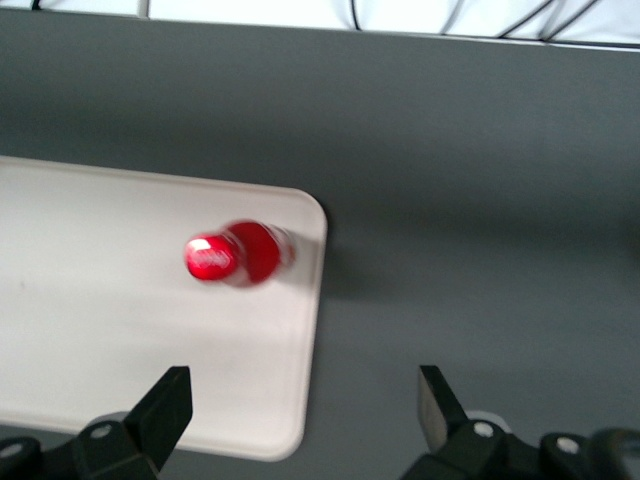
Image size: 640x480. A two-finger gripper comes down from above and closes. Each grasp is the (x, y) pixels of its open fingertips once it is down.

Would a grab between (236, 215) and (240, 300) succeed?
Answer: Yes

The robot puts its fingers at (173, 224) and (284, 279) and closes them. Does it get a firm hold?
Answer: Yes

